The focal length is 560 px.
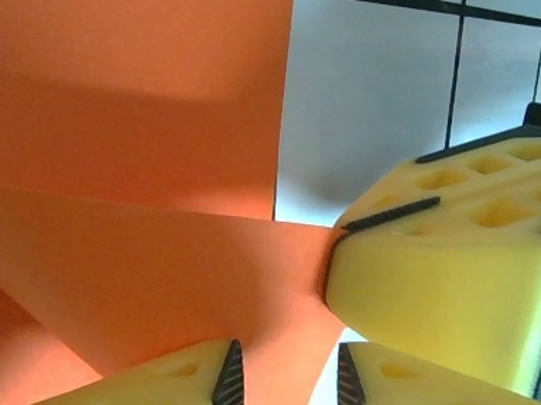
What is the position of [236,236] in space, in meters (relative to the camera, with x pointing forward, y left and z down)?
(0.102, 0.006, 0.006)

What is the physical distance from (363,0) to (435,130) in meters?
0.069

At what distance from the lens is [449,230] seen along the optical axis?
0.099 m

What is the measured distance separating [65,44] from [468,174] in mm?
85

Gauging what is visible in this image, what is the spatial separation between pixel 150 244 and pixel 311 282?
36 mm

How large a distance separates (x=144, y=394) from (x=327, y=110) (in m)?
0.095

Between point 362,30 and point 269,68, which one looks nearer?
point 269,68

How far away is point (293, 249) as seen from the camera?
0.355 ft

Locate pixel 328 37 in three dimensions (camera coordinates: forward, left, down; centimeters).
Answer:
(14.2, -1.5, -4.3)

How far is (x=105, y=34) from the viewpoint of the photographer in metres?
0.096

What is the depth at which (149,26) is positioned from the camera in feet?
0.334

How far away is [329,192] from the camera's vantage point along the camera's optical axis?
0.522ft

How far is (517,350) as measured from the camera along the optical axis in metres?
0.092

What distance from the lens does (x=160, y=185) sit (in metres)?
0.113

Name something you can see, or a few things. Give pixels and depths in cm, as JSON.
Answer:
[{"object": "sheet", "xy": [75, 31], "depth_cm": 9.2}]

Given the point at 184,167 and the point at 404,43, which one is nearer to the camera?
the point at 184,167

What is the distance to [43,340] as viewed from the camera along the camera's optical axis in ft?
0.333

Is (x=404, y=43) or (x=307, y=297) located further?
(x=404, y=43)
